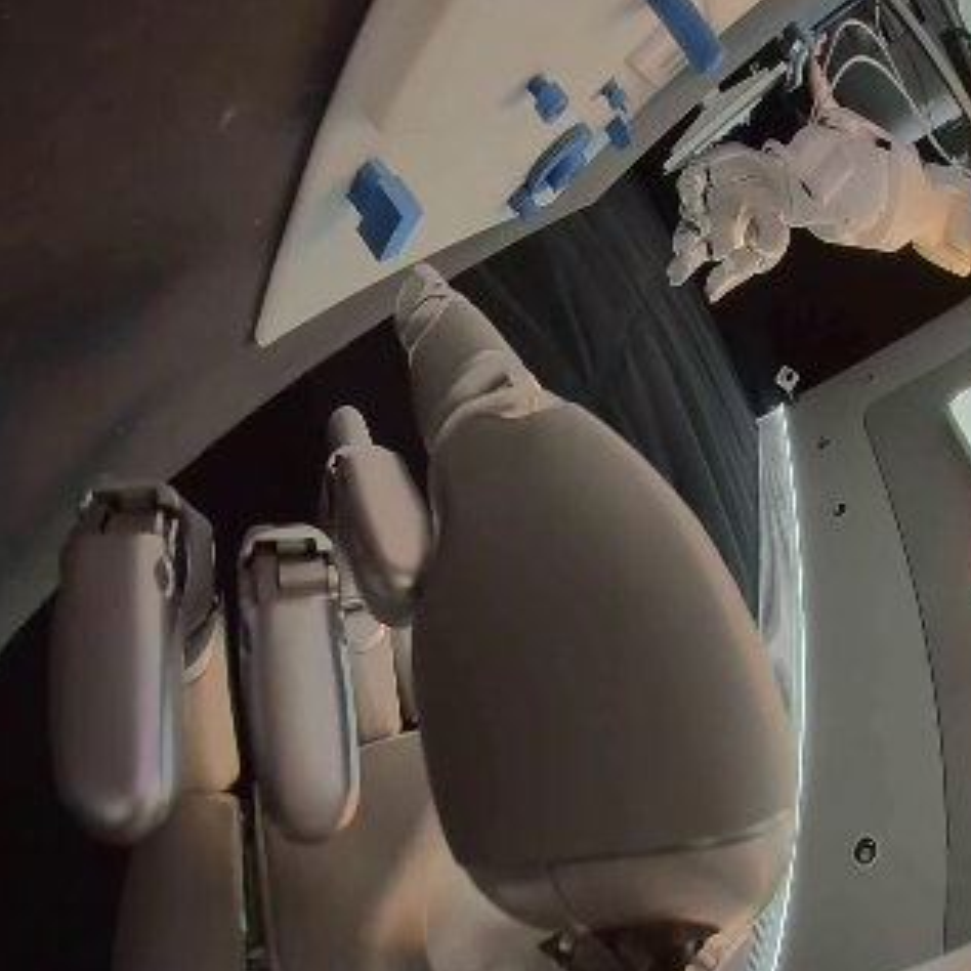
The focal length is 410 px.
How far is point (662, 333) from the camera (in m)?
1.462
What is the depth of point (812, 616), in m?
1.466
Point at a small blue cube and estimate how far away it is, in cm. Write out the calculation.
Location: (379, 207)
Edges: (358, 225), (408, 189)
Size in pixels = √((408 − 358)² + (225 − 189)²) = 62 px
Physical size ≈ 2.2 cm
Depth = focal length × physical size ÷ size in pixels = 410 × 2.2 ÷ 62 = 14.5 cm
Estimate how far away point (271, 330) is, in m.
0.190
